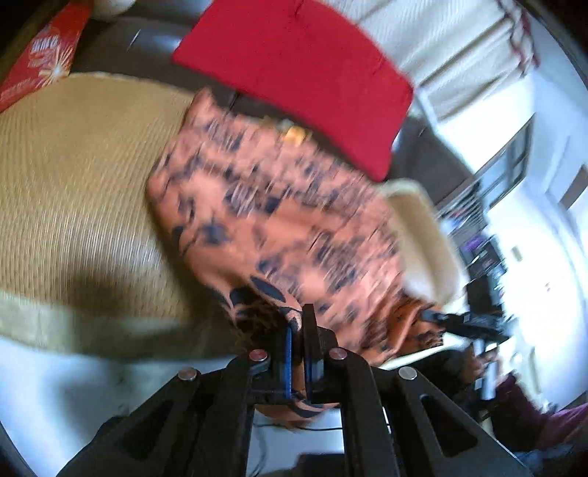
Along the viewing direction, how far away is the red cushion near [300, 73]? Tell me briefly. Maybe 18.4 inches.
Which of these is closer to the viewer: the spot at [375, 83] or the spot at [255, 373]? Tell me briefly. The spot at [255, 373] is nearer.
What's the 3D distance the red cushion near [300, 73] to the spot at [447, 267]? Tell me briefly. Around 31.5 inches.
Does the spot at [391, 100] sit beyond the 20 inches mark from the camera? Yes.
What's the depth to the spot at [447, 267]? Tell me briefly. Somewhere near 27.5 inches.
